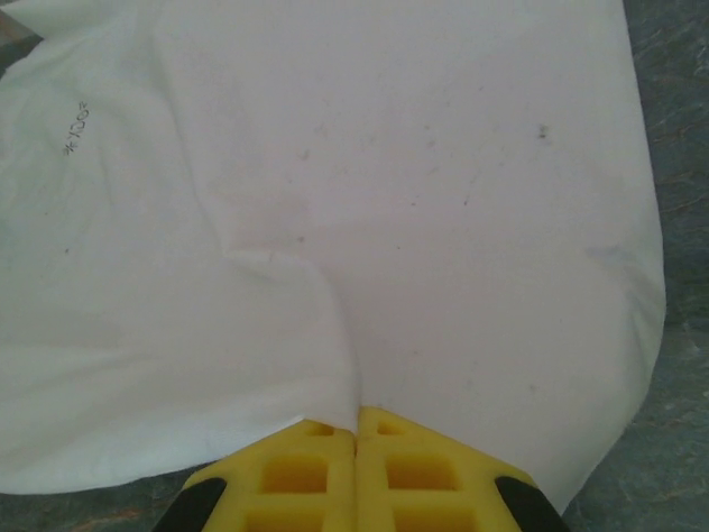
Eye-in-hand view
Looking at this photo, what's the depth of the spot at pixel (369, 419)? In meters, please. 0.083 meters.
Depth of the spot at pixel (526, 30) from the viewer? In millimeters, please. 283 millimeters.
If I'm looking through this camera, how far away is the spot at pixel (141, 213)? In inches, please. 13.9 inches.
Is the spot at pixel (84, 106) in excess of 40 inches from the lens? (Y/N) N.
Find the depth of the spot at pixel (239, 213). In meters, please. 0.306 meters.
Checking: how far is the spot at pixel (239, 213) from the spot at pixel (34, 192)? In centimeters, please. 26.5 centimeters.
